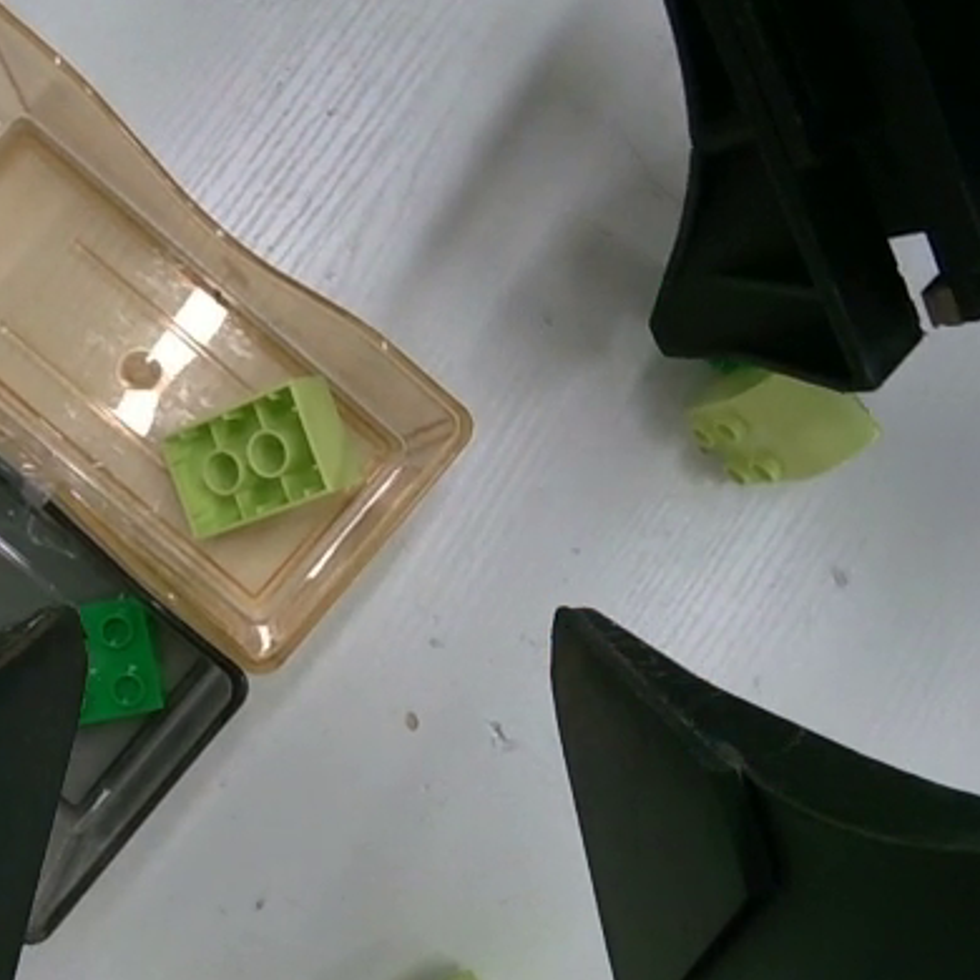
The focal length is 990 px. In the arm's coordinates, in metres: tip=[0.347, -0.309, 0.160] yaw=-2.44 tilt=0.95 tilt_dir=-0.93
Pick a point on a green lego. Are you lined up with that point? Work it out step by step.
Green lego: at (272, 456)
Spot straight below the gripper: (294, 611)
Offset right in the picture ≈ -0.005 m
Offset up in the picture ≈ 0.042 m
Picture right, in the arm's axes = (cos(yaw), sin(yaw)) = (cos(-2.44), sin(-2.44)) = (-0.764, -0.645)
Picture up, in the arm's axes = (-sin(yaw), cos(yaw)) = (0.645, -0.764)
Move = offset right × picture right + offset up × picture up = -0.005 × (-0.764, -0.645) + 0.042 × (0.645, -0.764) = (0.031, -0.029) m
Target = tip + move = (0.347, -0.309) + (0.031, -0.029) = (0.378, -0.338) m
Distance to move = √(0.031² + (-0.029)²) = 0.042 m
Lined up (within 0.02 m)? 0.042 ≥ 0.02, so no
